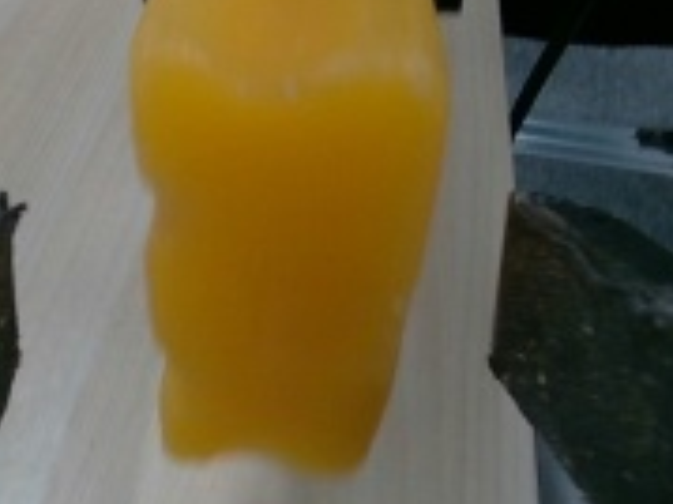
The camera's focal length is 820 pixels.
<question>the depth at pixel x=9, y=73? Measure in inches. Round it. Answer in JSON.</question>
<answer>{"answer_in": 11}</answer>
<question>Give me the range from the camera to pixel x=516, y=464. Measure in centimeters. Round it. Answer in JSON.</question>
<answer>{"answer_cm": 21}</answer>
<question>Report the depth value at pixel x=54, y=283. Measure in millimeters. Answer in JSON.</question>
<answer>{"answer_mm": 220}</answer>
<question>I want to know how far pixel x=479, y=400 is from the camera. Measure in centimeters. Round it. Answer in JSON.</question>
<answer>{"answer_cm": 22}</answer>
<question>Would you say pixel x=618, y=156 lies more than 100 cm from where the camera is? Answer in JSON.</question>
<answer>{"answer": true}</answer>
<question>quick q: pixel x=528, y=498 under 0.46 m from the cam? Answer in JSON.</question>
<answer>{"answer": true}</answer>
